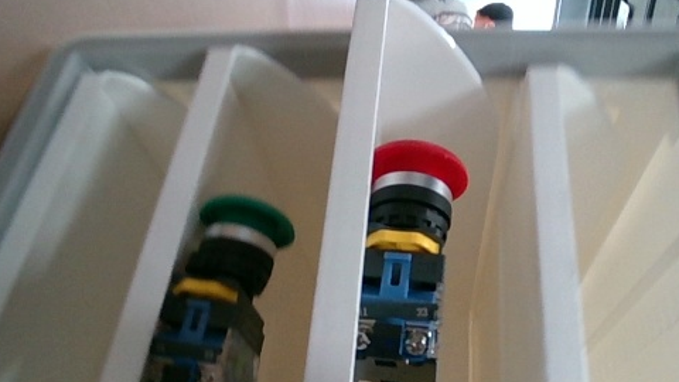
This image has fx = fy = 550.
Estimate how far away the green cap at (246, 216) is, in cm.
20.3
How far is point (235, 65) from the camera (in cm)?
22.7
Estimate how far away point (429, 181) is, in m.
0.182
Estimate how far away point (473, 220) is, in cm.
26.8
